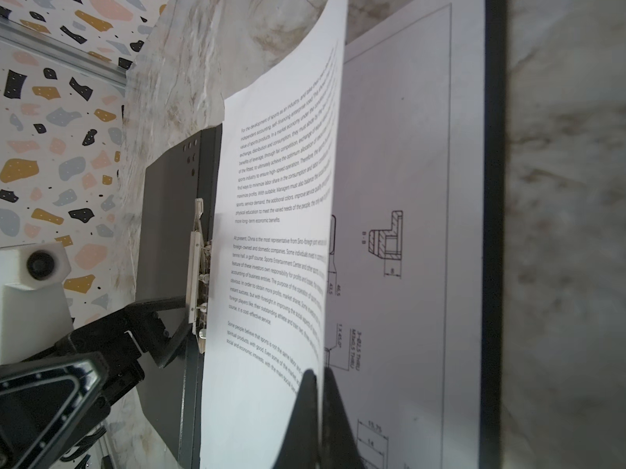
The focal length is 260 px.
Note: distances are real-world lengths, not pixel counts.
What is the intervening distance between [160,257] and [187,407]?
170mm

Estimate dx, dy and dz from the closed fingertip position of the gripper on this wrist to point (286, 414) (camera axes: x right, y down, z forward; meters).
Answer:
(-0.016, 0.049, 0.059)

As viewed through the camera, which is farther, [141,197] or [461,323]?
[141,197]

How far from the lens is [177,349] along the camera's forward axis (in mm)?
254

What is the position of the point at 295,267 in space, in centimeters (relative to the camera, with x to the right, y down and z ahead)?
(-1.0, 1.8, 15.7)

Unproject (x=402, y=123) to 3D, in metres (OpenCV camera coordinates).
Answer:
(0.040, -0.047, 0.118)

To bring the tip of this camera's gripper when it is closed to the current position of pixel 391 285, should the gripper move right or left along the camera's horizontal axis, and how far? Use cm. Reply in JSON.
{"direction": "right", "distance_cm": 3.2}

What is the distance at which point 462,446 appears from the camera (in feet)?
0.30

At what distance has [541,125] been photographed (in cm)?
8.4

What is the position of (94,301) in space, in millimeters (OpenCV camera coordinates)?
(-526, 151, 647)

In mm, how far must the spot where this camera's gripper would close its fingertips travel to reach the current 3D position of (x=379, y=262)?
53

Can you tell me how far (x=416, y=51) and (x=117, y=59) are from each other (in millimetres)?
765

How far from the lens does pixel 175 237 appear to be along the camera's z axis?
305 millimetres

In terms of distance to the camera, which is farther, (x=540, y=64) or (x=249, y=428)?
(x=249, y=428)

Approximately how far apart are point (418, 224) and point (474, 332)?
0.04 m

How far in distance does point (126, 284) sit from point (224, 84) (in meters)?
0.41

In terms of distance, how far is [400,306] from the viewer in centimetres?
10.8

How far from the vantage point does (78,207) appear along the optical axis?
24.48 inches

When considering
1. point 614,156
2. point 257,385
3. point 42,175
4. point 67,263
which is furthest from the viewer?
point 42,175

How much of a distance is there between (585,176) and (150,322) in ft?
1.02

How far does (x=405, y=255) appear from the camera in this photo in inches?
4.33

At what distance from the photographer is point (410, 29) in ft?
0.39

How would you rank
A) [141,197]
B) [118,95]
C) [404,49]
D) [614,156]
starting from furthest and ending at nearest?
[118,95] > [141,197] > [404,49] > [614,156]

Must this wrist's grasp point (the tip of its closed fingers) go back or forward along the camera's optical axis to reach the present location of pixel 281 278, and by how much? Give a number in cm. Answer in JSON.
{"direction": "forward", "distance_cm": 7.1}

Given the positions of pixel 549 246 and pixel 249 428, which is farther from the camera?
pixel 249 428

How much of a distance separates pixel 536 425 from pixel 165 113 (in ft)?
1.54

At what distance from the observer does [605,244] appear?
73 millimetres
